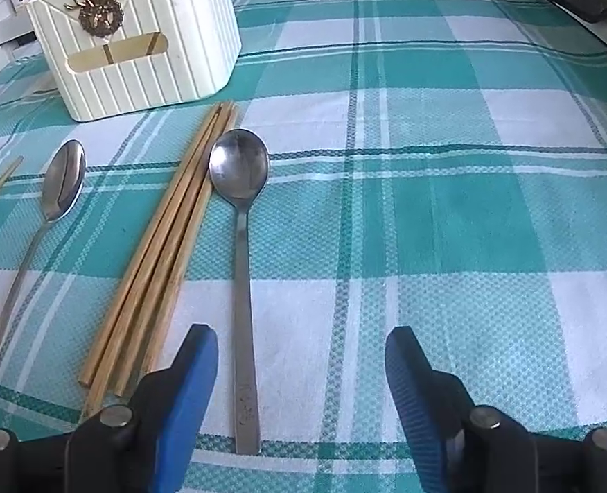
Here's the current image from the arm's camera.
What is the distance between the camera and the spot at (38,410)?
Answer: About 15.8 centimetres.
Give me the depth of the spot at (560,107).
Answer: It's 25.8 centimetres away.
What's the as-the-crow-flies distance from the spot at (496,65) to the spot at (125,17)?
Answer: About 29.9 centimetres, straight-line.
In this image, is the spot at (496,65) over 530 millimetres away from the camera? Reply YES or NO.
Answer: NO.
